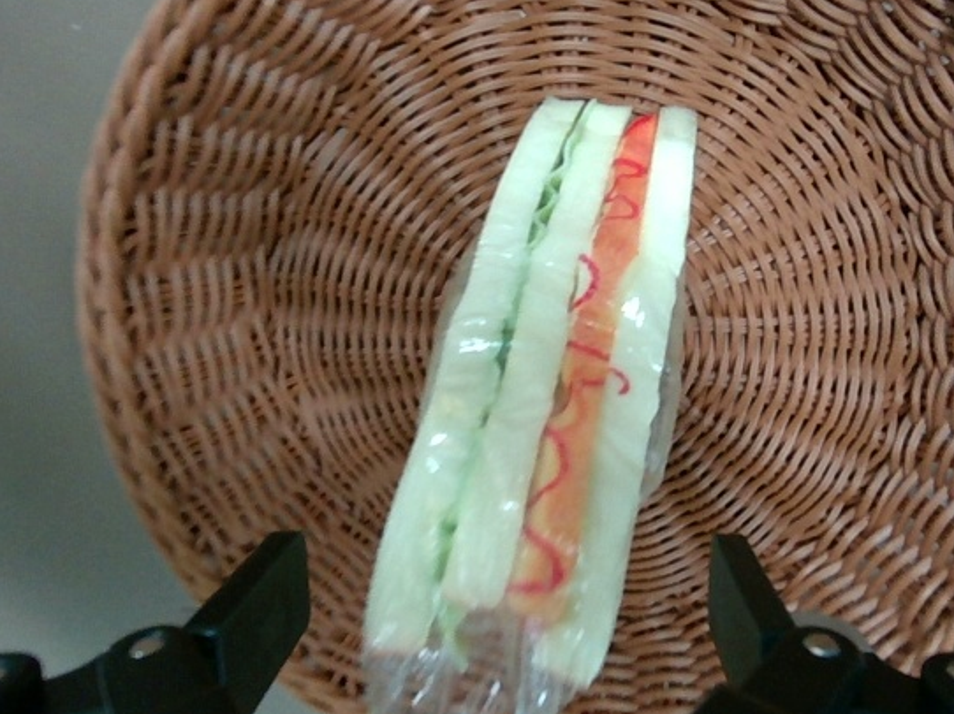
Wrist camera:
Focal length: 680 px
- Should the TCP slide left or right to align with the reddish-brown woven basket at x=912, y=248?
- right
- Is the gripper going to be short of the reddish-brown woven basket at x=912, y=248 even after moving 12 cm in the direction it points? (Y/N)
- N
